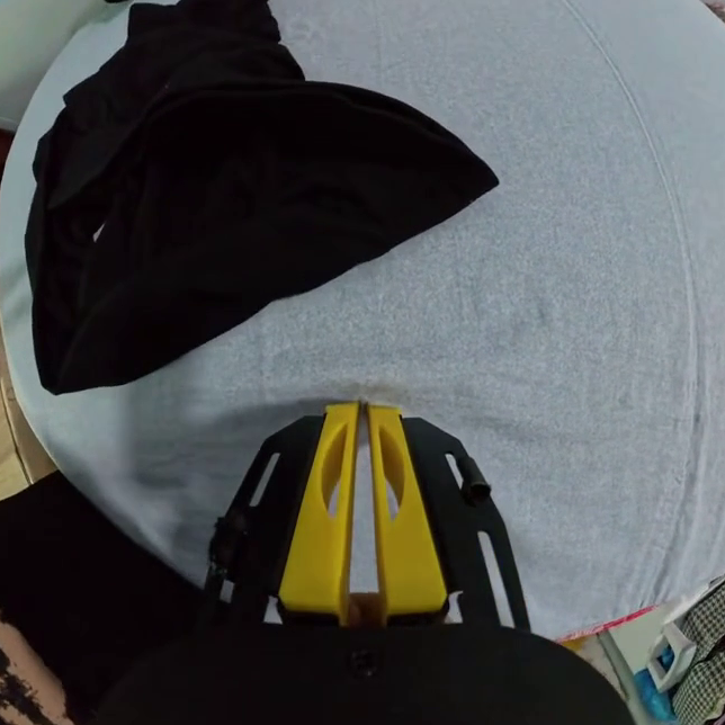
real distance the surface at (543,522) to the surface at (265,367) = 23 cm.
